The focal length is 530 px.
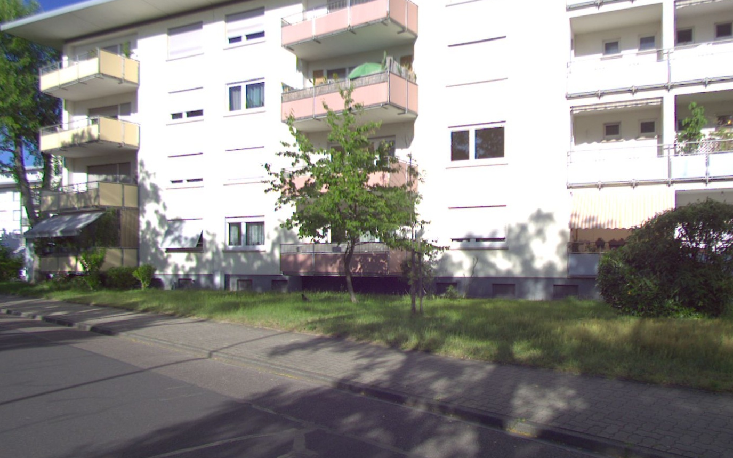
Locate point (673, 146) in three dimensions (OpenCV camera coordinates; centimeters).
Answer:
(897, -236, 1487)

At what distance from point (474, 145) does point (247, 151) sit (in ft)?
30.9

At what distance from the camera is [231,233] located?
2323cm

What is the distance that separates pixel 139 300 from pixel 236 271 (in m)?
4.45

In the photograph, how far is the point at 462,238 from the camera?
18.0 m

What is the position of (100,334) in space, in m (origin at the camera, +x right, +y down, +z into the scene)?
(-5.77, 2.26, 12.16)

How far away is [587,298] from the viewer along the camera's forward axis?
15.8 meters

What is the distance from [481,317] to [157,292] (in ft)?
49.5

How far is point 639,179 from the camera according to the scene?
16.7 metres

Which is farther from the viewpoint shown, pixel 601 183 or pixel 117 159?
pixel 117 159

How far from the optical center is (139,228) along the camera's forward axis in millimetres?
25072

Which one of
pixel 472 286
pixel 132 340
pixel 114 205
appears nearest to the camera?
pixel 132 340

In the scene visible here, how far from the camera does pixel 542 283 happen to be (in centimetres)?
1651

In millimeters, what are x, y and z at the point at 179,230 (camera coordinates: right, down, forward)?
(-8066, 71, 24052)

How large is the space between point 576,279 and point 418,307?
5.90 meters

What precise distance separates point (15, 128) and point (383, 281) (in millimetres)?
19856

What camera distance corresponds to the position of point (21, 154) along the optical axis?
2859cm

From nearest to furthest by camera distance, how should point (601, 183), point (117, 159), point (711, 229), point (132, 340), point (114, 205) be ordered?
point (711, 229), point (132, 340), point (601, 183), point (114, 205), point (117, 159)

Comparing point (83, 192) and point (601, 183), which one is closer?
point (601, 183)

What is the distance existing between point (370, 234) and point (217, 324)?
4.29 metres

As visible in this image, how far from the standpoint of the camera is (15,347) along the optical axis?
32.1 feet

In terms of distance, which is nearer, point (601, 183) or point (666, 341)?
point (666, 341)

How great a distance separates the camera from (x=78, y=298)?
69.5 ft
